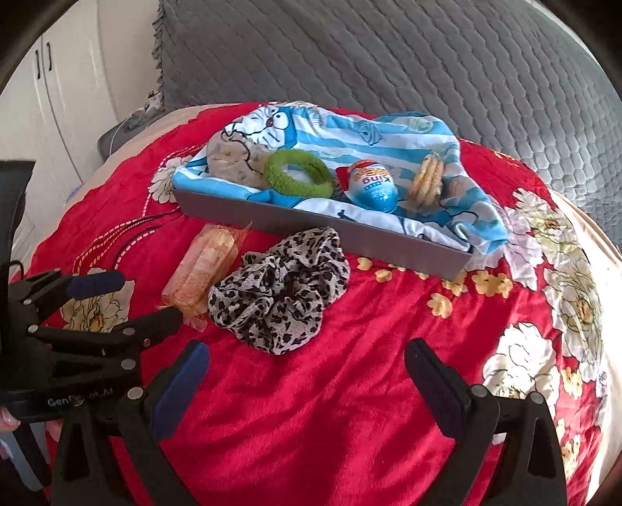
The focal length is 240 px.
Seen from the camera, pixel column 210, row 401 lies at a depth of 5 in.
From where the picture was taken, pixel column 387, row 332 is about 6 in away.
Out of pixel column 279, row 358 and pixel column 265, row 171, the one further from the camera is pixel column 265, row 171.
